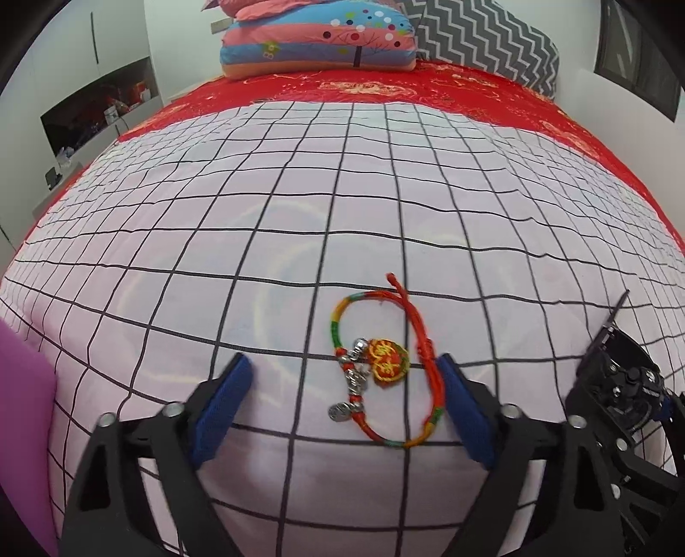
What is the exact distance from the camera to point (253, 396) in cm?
10.1

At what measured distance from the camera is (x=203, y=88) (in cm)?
65.7

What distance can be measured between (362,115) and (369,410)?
1.118ft

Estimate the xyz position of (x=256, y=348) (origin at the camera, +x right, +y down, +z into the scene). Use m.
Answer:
(-0.040, 0.029, 0.114)

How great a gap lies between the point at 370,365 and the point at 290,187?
0.480 ft

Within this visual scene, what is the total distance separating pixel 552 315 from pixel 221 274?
0.203 m

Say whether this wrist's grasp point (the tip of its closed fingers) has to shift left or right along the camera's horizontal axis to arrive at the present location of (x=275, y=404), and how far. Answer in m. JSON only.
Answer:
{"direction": "left", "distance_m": 0.028}

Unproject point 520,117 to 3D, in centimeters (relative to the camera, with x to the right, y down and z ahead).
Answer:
(43.5, -41.4, 43.2)

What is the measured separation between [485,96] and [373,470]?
2.814 feet

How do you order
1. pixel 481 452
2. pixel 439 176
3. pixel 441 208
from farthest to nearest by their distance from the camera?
1. pixel 439 176
2. pixel 441 208
3. pixel 481 452

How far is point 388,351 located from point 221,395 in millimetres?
68

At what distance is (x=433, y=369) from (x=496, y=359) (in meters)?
0.036

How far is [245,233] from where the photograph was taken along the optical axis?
158 mm

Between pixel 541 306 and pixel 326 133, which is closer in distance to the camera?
pixel 541 306

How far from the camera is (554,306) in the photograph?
129 mm

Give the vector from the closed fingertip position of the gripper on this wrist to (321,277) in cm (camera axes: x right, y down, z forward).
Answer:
(-1.1, -3.9, 0.8)

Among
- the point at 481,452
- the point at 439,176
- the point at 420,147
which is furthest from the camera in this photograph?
the point at 420,147

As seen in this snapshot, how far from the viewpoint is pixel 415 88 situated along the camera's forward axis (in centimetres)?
47.6

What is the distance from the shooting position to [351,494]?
78 mm

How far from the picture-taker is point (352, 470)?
8.4cm

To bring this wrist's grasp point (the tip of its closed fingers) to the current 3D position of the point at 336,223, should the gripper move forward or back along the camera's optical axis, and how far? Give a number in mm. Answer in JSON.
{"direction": "forward", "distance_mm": 34}

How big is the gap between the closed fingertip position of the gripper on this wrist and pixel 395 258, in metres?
0.061

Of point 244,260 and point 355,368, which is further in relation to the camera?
point 244,260

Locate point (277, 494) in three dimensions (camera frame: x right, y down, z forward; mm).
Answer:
(-26, 82, 77)

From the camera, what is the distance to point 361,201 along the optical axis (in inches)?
7.03

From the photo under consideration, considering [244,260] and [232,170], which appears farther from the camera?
[232,170]

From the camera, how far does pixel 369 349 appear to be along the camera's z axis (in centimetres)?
10.9
